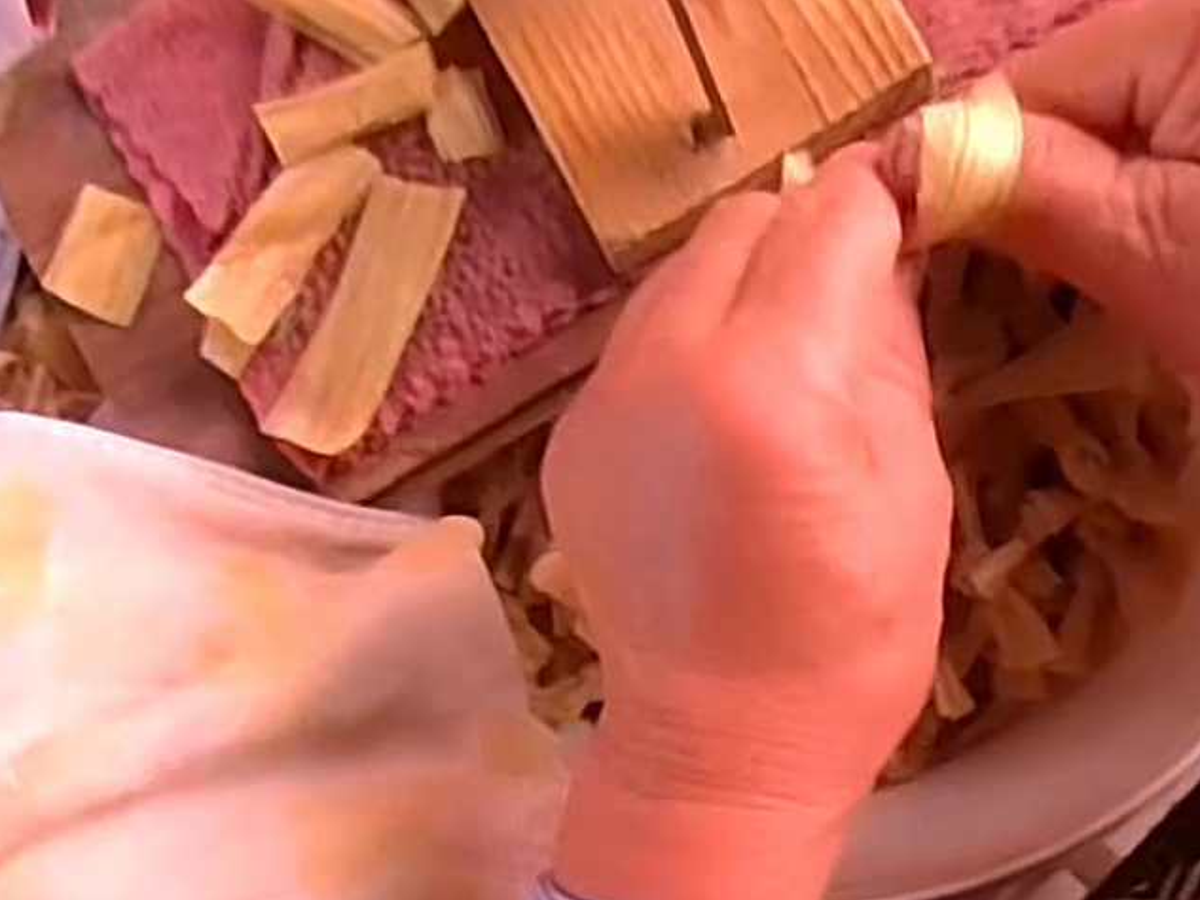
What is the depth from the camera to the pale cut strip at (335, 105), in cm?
38.8
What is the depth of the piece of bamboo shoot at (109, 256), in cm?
40.8
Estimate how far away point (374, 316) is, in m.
0.385
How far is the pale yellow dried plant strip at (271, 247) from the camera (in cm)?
39.0
